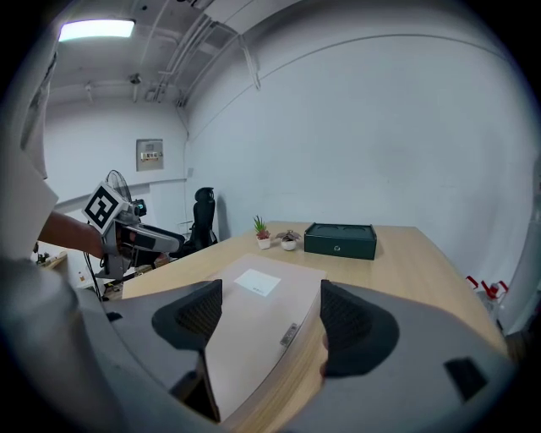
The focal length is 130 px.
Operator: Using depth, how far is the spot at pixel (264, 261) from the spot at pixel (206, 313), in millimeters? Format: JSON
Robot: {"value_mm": 270}
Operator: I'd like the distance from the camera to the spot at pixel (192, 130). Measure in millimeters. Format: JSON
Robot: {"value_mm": 1748}
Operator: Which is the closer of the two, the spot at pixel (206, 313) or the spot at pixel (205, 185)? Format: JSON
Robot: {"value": "spot at pixel (206, 313)"}
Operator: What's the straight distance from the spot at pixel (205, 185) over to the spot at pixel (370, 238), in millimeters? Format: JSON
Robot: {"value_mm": 1952}
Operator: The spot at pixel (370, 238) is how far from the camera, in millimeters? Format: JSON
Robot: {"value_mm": 339}
